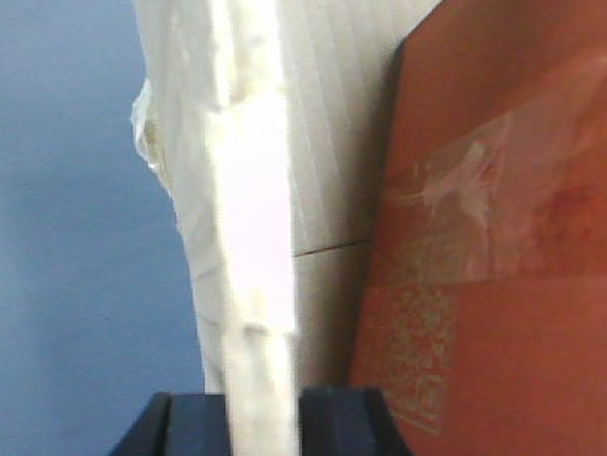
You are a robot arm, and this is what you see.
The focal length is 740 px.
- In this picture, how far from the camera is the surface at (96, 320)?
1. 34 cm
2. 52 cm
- 2
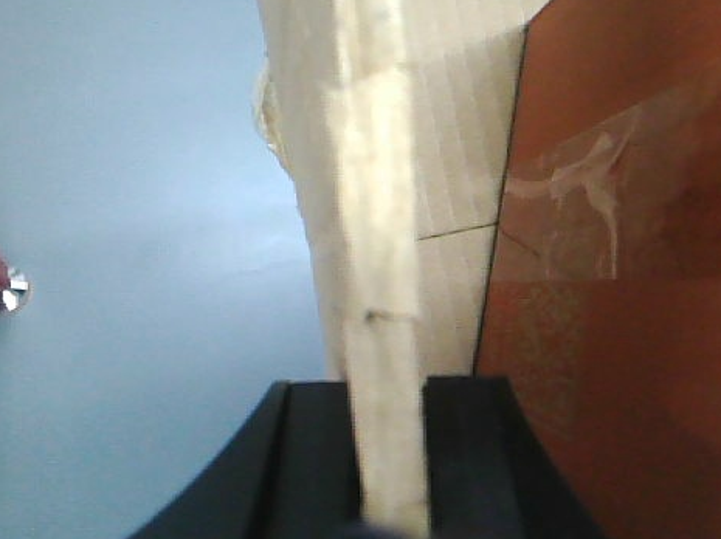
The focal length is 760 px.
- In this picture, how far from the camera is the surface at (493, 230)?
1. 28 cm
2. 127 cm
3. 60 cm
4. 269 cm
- 1
